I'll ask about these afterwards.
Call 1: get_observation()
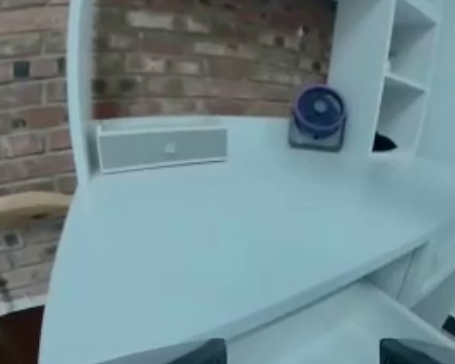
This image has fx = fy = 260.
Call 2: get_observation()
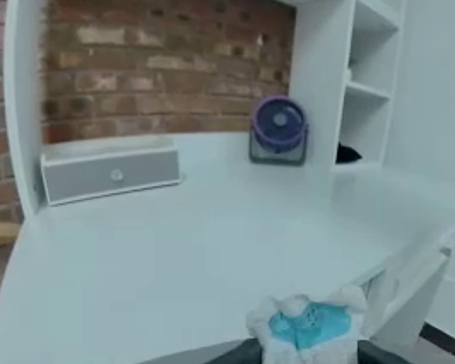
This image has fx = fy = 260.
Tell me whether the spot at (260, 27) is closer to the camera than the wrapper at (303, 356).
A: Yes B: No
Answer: B
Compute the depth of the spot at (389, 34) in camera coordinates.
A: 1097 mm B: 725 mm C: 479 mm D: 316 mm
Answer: B
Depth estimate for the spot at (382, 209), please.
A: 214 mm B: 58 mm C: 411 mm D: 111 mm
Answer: C
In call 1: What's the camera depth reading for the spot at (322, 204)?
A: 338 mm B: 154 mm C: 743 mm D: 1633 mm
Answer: A
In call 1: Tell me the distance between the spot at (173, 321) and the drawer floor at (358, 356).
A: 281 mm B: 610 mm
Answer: A
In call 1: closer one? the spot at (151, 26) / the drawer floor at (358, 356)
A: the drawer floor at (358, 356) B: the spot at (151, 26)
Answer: A
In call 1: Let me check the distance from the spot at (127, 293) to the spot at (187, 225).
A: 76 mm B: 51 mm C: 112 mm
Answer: C
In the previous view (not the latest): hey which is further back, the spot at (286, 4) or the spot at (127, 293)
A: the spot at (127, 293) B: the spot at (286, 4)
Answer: B
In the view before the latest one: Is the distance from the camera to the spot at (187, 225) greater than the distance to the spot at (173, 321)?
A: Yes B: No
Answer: A
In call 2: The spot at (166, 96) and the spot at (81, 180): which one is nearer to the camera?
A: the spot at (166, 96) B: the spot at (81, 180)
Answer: B
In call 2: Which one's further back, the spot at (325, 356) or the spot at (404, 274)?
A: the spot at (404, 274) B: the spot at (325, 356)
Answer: A
